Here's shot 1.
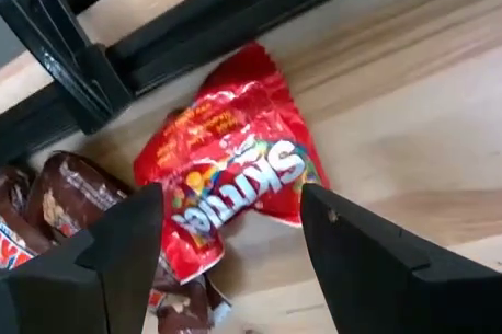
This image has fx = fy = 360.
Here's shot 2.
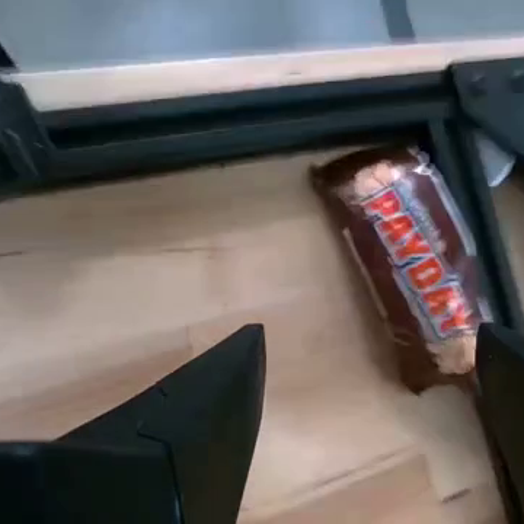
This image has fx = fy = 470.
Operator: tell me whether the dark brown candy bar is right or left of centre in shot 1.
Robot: left
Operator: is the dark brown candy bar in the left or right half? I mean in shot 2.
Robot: right
